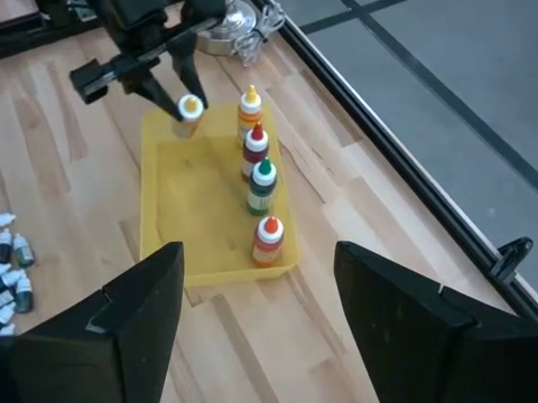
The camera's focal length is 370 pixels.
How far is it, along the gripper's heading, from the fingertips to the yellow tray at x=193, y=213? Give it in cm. Still 38.2 cm.
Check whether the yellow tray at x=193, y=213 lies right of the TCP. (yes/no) no
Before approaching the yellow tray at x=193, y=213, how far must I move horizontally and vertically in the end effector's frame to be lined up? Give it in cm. You'd move 6.6 cm to the left and 14.6 cm down.
